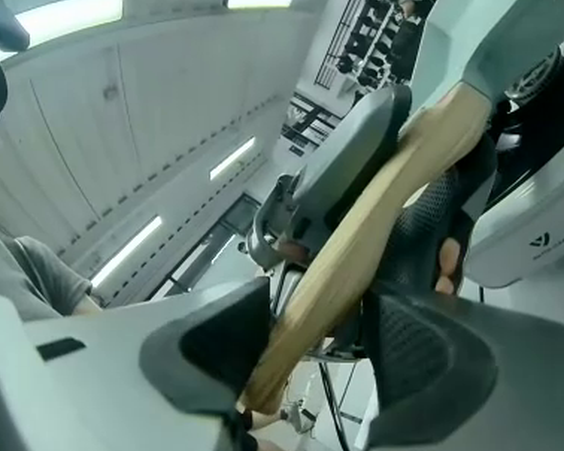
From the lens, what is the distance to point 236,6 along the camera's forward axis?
1420 millimetres

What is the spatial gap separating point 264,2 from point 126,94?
163.6cm

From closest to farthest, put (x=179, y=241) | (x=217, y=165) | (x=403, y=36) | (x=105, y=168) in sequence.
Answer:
1. (x=403, y=36)
2. (x=105, y=168)
3. (x=217, y=165)
4. (x=179, y=241)

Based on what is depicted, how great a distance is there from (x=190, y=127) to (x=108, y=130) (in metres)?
1.172

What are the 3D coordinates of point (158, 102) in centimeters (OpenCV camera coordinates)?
(-131.7, -119.0, 199.3)

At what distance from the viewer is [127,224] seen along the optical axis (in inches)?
110.34

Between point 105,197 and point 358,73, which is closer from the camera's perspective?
point 105,197

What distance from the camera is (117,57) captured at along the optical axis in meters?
1.274

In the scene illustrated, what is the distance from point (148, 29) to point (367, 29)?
109.09 inches

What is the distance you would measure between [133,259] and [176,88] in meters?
2.699

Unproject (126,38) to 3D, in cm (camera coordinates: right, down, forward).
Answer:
(-112.2, -116.6, 105.9)

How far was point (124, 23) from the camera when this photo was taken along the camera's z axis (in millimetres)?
1102

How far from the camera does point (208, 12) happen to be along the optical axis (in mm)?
1491

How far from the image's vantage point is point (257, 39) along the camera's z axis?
2428mm

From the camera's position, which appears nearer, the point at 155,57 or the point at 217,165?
the point at 155,57

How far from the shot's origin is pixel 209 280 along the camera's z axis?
4.263 m

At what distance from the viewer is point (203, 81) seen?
2.298 metres

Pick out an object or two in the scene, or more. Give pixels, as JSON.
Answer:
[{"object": "pan", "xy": [496, 3]}, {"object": "handle", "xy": [376, 227]}]
